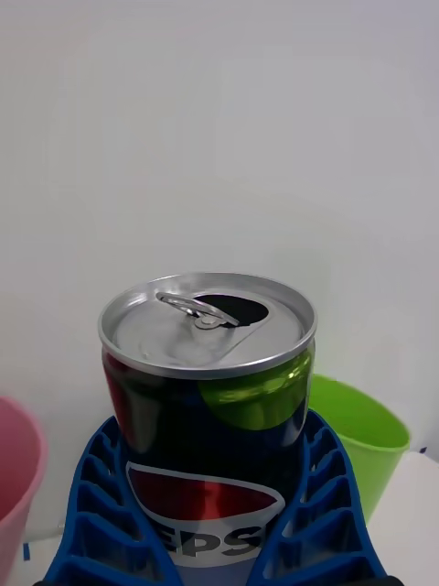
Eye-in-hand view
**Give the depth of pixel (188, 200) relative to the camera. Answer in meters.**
0.36 meters.

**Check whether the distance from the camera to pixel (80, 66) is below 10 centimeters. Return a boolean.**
false

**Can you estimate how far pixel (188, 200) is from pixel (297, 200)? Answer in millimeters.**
approx 143 millimeters

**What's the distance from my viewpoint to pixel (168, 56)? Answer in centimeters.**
Depth: 31 centimeters.

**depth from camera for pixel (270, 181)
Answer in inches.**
Around 16 inches.

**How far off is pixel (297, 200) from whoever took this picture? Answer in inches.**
Roughly 17 inches from the viewpoint.

